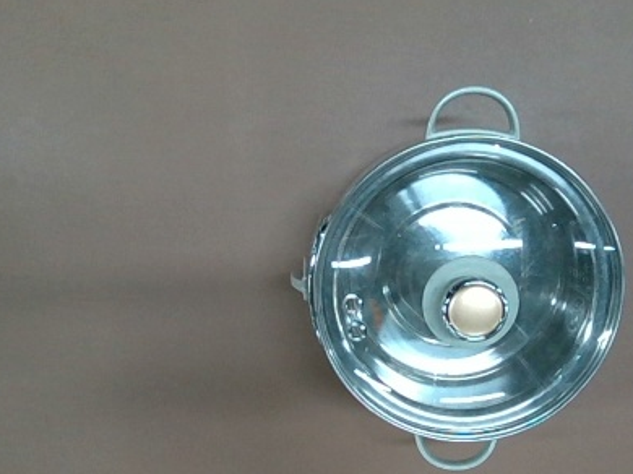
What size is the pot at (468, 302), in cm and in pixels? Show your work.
Physical size ≈ 24.2 cm
Opposite edges: (354, 395), (580, 178)
Size in pixels = sqrt((580 - 354)^2 + (395 - 178)^2) = 313 px
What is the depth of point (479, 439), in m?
0.510
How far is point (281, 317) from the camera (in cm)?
63.0
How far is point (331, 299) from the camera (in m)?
0.503
